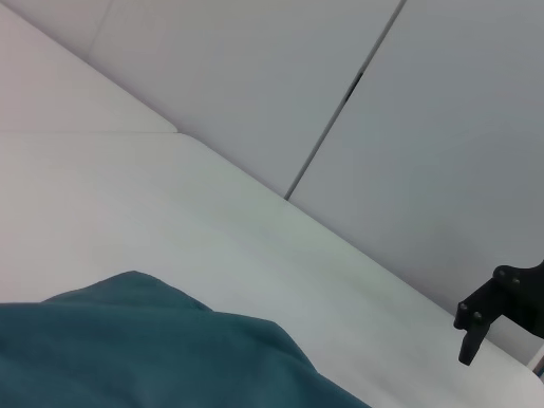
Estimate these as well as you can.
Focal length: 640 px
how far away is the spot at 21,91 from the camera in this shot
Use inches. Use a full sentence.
From the viewpoint of this photo, the spot at 21,91 is 28.8 in away.
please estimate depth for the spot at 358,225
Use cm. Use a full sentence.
Relative to the camera, the spot at 358,225 sits at a depth of 86.8 cm.
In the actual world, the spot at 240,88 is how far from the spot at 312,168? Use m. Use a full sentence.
The distance of the spot at 240,88 from the spot at 312,168 is about 0.153 m.
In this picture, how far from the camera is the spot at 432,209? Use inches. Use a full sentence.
The distance between the lens and the spot at 432,209 is 32.7 in.
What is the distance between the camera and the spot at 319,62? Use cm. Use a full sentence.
The estimated depth of the spot at 319,62 from the camera is 86.3 cm.
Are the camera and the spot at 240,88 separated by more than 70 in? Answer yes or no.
No
